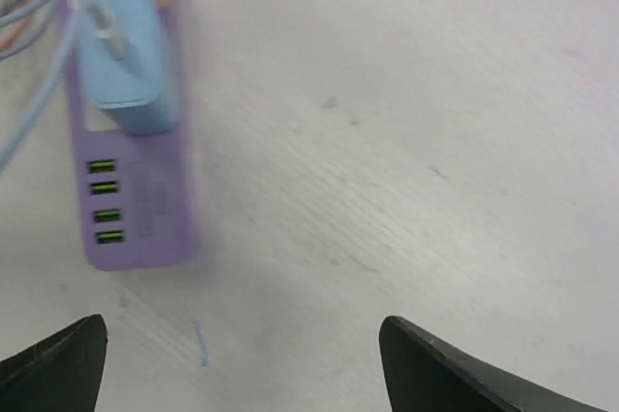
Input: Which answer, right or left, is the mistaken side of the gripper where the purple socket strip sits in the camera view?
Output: right
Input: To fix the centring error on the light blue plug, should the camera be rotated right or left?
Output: left
